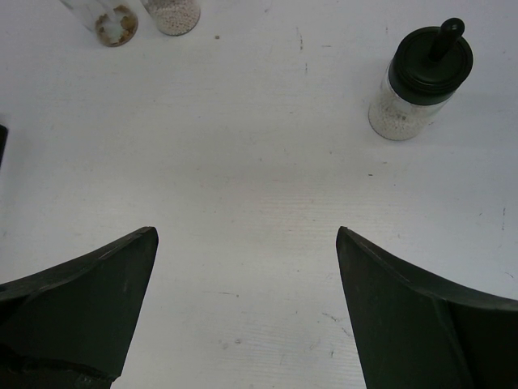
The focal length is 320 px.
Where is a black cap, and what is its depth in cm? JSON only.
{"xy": [432, 61], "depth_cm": 25.8}
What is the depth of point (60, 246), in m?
0.392
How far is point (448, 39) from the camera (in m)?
0.231
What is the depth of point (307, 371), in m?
0.329
